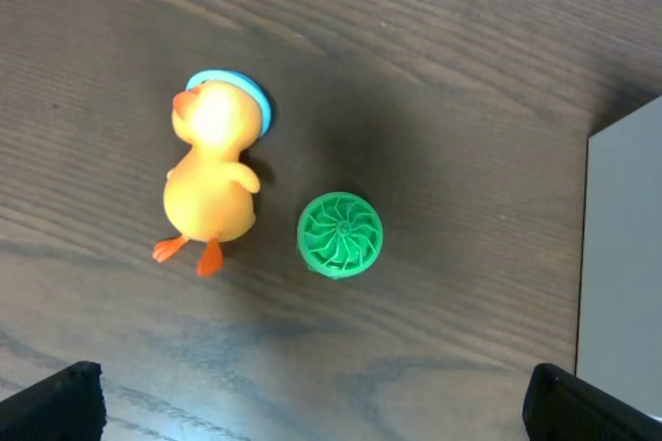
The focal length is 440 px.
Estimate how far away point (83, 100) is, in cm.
29.2
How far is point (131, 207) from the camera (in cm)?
28.1
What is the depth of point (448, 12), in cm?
33.6
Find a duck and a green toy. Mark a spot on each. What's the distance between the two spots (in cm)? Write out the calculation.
Duck: at (221, 108), depth ≈ 25.1 cm
Green toy: at (339, 232), depth ≈ 26.0 cm
Offset across the image ≈ 9.8 cm
Depth offset = 26.0 − 25.1 = 0.9 cm
Straight-line distance = √(offset across the image² + depth offset²) = √(9.8² + 0.9²) = 9.8 cm
